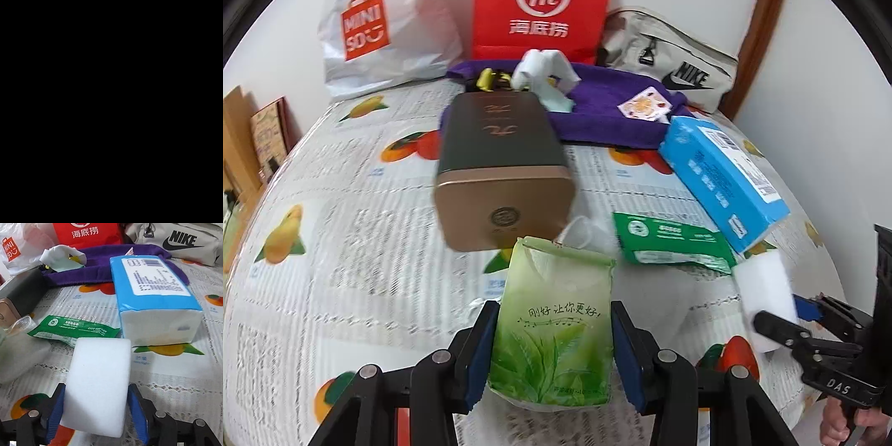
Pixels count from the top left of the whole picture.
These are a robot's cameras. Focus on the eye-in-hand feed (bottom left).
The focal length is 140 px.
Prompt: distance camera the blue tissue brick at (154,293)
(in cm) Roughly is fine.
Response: 12 cm

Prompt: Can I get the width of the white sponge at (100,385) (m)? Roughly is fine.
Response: 0.05 m

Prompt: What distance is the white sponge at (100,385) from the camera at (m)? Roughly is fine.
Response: 0.11 m

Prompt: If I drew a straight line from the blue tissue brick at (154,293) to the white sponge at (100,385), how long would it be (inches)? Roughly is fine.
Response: 4 in

